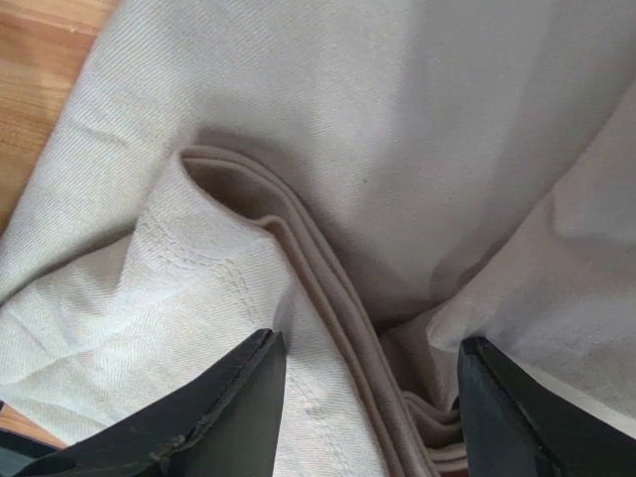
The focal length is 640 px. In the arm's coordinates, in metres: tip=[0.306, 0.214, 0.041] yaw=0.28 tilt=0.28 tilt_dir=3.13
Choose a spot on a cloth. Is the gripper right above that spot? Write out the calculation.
Cloth: pixel (601, 138)
Spot straight below the gripper: (373, 328)
Offset right in the picture: about 0.041 m
Offset up in the picture: about 0.049 m
Picture right, in the arm's axes = (cos(yaw), sin(yaw)) = (cos(0.28), sin(0.28)) = (0.961, 0.276)
Picture up, in the arm's axes = (-sin(yaw), cos(yaw)) = (-0.276, 0.961)
Move = offset right * picture right + offset up * picture up = 0.041 * (0.961, 0.276) + 0.049 * (-0.276, 0.961) = (0.026, 0.058) m
Goal = tip + move = (0.306, 0.214) + (0.026, 0.058) = (0.332, 0.272) m
Distance to move = sqrt(0.026^2 + 0.058^2) = 0.064 m
Lined up (within 0.02 m)? 0.064 >= 0.02, so no
